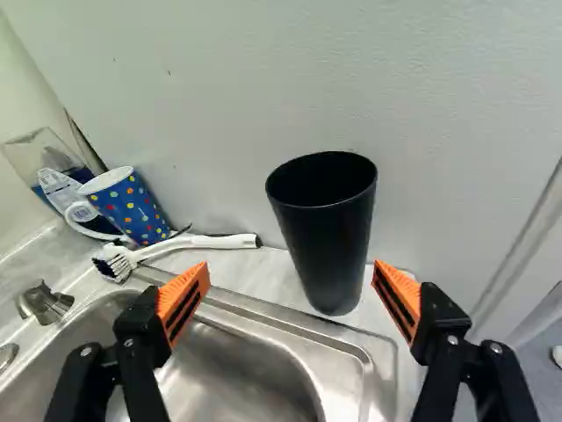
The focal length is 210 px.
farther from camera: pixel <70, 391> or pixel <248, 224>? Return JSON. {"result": "pixel <248, 224>"}
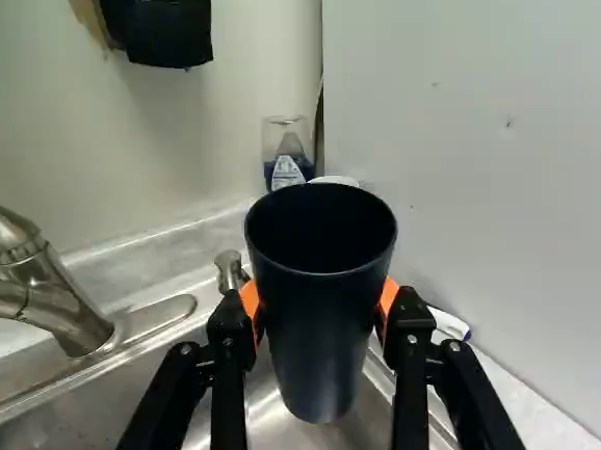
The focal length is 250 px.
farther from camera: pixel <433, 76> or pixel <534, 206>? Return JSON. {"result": "pixel <433, 76>"}
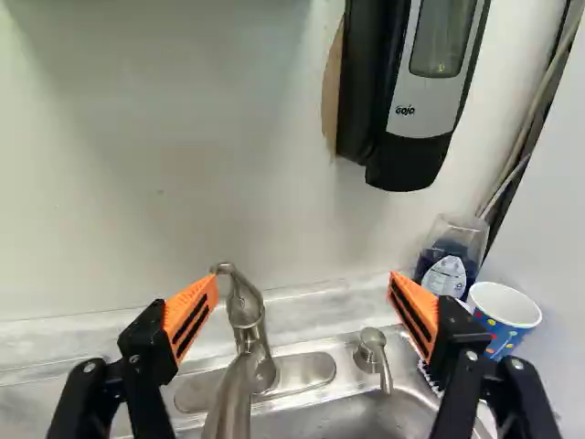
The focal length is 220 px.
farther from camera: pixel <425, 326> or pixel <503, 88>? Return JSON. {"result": "pixel <503, 88>"}
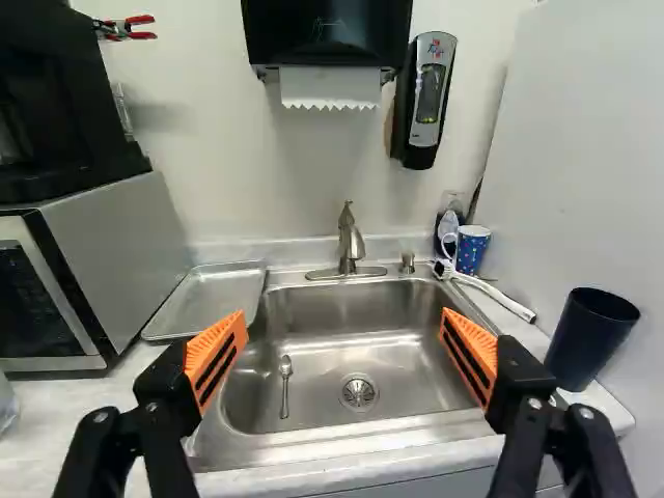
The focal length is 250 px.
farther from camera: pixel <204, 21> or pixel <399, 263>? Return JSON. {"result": "pixel <399, 263>"}
